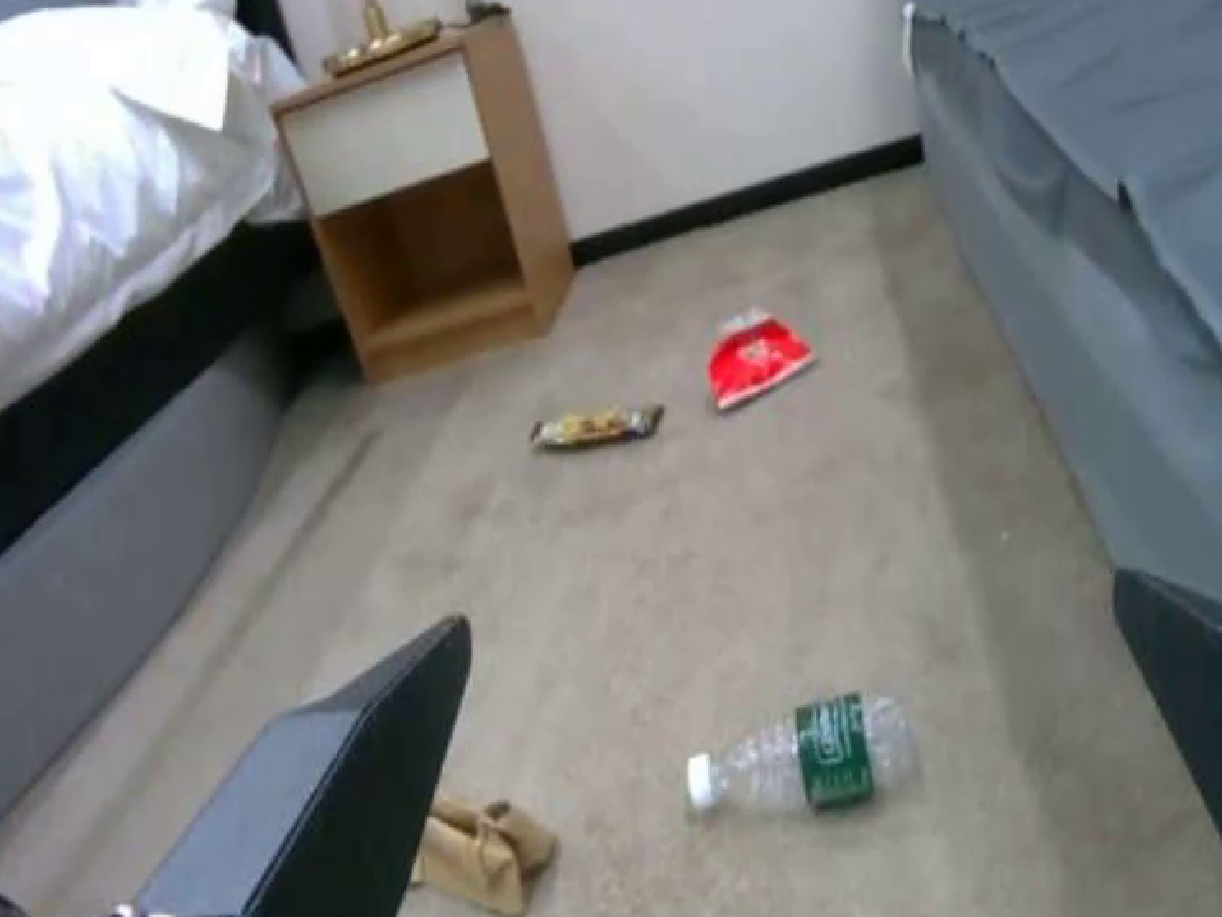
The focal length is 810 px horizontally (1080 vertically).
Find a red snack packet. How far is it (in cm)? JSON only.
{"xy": [756, 355], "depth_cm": 120.4}
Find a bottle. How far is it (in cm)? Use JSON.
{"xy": [843, 750], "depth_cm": 61.5}
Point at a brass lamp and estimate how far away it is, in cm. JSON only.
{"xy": [388, 43], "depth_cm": 146.9}
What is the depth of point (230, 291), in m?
1.437
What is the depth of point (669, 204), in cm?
184.6
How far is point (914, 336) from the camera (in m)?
1.204
